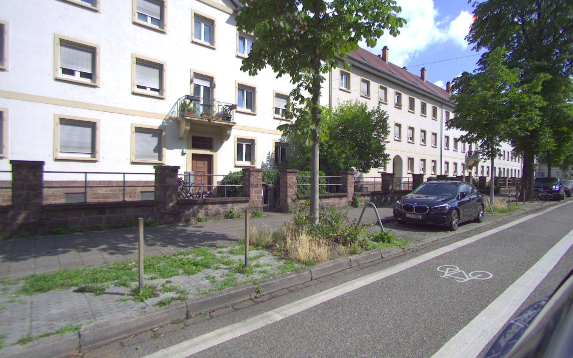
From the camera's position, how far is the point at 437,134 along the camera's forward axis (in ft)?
111

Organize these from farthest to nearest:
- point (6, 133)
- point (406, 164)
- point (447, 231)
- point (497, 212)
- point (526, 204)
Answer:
point (406, 164)
point (526, 204)
point (497, 212)
point (6, 133)
point (447, 231)

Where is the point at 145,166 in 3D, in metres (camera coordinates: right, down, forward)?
(-6.27, -0.40, 13.50)

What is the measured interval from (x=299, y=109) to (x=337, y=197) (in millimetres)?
7758

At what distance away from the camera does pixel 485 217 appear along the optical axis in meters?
11.5

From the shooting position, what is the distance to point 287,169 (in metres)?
11.0

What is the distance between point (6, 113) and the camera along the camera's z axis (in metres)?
10.5

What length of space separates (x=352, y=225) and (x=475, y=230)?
3816 mm

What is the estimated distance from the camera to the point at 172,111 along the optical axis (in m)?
14.3

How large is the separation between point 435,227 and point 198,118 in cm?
1086

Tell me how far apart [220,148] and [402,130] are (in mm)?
19637

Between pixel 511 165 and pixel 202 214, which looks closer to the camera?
pixel 202 214

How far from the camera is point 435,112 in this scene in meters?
33.8

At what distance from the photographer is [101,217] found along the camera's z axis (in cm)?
714

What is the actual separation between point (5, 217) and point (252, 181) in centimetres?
610

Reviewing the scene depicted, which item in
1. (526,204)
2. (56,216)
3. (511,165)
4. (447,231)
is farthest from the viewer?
(511,165)

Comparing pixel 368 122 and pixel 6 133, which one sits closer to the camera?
pixel 6 133

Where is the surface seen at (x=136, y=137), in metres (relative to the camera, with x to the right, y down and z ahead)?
(-6.62, -1.68, 13.41)

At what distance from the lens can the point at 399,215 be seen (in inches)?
378

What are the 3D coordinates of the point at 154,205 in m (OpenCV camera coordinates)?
(-3.44, 0.78, 7.96)

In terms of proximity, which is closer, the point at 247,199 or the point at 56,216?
the point at 56,216

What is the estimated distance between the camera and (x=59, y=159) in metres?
11.4

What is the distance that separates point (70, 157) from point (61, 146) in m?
0.49
